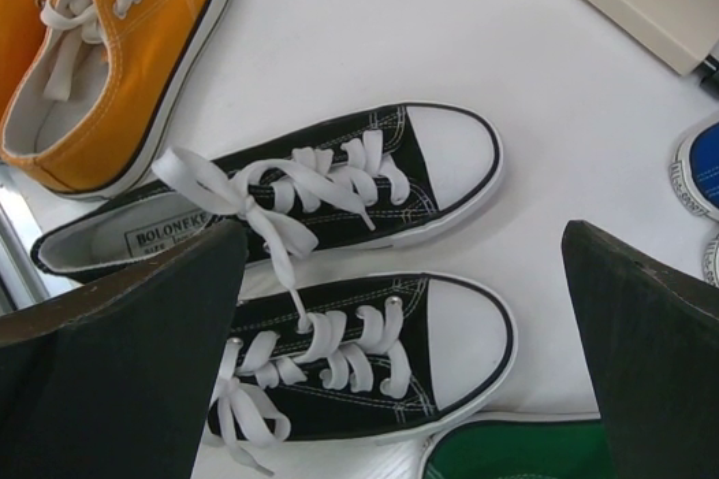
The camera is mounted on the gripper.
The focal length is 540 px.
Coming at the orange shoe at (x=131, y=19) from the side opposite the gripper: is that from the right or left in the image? Left.
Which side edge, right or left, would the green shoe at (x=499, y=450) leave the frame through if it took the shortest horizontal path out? Right.
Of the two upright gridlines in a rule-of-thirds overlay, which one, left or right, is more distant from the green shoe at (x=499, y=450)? Left.
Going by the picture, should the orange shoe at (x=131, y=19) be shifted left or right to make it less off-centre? Right.
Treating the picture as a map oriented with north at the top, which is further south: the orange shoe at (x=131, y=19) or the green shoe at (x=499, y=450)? The green shoe.
